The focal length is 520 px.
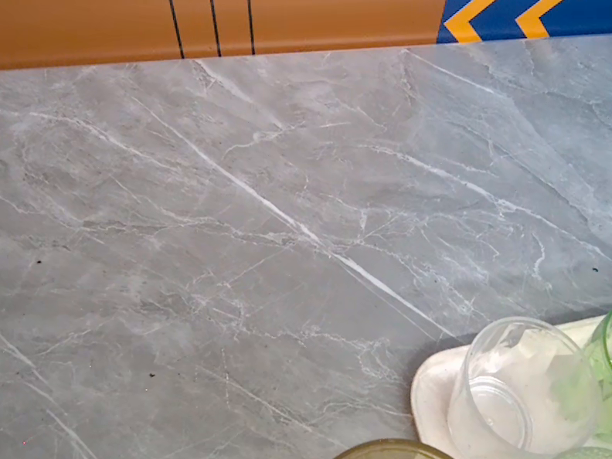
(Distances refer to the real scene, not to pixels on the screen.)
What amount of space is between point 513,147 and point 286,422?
0.311 meters

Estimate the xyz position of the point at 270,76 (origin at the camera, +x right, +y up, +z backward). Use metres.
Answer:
(-0.032, 0.139, -0.521)

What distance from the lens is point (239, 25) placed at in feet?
1.783

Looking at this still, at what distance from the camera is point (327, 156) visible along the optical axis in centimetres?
46.5

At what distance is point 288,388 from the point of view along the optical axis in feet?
1.152

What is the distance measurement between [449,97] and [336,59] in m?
0.119

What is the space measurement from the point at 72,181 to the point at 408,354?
30.2cm

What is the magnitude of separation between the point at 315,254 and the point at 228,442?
0.478 ft

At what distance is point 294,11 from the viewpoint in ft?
1.771

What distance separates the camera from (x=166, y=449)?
0.330 meters

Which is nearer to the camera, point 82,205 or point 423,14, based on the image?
point 82,205

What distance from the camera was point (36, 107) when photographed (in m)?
0.493

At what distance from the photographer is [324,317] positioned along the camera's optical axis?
37.9 cm

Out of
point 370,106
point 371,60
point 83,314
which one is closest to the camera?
point 83,314

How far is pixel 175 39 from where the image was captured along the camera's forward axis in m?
0.546

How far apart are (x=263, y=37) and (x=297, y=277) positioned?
27.3 cm

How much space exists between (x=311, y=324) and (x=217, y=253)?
91mm

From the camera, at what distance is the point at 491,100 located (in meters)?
0.508

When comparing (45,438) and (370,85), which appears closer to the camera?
(45,438)

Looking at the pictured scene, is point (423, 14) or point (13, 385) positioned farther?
point (423, 14)

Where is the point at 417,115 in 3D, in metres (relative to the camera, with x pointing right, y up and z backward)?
(0.108, 0.101, -0.496)

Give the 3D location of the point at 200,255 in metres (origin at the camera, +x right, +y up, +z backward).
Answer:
(-0.080, -0.019, -0.409)

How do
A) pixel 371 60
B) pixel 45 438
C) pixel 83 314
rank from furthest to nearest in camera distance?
1. pixel 371 60
2. pixel 83 314
3. pixel 45 438
